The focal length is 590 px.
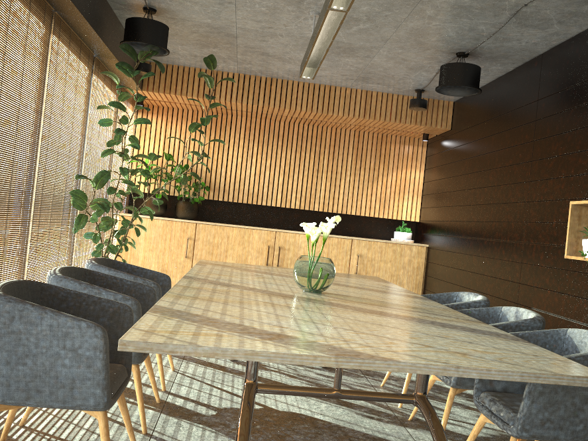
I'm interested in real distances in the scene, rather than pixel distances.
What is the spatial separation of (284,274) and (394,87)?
4.38 m

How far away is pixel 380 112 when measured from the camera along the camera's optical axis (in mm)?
8864

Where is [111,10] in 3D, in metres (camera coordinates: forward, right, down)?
(6.38, -1.97, -2.25)

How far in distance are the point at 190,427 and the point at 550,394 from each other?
2.21m

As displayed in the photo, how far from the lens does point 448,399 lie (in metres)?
3.91

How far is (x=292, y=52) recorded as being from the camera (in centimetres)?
727

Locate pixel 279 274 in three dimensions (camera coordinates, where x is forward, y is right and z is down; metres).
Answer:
(5.11, -0.13, 0.47)

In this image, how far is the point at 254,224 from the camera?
10.0 meters

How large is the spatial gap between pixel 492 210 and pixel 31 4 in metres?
5.36

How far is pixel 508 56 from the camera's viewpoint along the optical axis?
6.53 metres

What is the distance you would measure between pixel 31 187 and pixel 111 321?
252 centimetres

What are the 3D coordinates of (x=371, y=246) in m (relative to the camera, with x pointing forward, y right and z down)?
(9.36, 1.24, 0.41)

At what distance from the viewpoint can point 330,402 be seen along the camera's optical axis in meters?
4.66

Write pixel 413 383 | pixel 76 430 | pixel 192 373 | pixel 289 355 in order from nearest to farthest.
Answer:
pixel 289 355
pixel 76 430
pixel 192 373
pixel 413 383

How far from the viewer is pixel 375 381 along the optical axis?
5.46 m

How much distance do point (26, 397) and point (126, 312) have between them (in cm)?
74

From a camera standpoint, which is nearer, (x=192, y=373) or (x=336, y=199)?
(x=192, y=373)

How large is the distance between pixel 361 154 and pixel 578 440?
754cm

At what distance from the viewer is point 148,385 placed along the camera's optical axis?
465cm

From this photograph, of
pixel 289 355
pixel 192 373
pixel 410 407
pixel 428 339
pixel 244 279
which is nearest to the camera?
pixel 289 355

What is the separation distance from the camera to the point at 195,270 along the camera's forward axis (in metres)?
4.70

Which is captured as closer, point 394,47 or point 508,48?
point 508,48

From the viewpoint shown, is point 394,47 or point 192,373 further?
point 394,47
